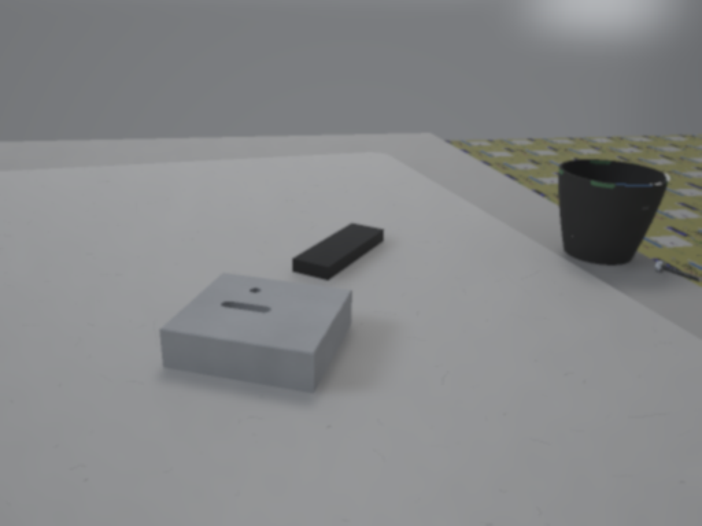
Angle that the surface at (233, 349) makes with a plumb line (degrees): 0
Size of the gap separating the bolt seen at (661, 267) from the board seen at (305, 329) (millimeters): 182
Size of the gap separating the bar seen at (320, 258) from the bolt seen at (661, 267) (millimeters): 153
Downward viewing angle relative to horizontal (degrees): 23
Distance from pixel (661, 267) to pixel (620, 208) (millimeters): 44
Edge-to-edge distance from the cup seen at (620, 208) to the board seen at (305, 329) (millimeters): 149
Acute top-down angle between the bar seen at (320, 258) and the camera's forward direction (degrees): 27
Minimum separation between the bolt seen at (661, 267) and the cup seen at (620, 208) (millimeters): 13
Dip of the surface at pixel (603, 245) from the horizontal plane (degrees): 76
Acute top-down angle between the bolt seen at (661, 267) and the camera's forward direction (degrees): 39
